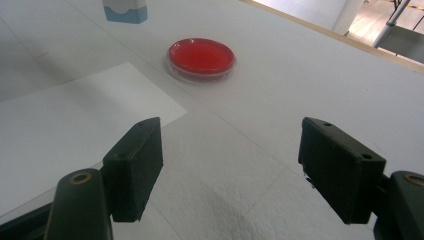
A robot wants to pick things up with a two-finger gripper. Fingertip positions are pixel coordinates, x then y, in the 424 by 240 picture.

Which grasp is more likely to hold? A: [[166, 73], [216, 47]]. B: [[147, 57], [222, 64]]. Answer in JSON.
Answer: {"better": "A", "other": "finger_hits_object"}

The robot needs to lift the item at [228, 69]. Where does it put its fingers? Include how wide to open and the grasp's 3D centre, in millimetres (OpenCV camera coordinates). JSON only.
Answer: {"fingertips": [[162, 59], [239, 67]], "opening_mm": 90, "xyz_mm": [-12, -66, 255]}

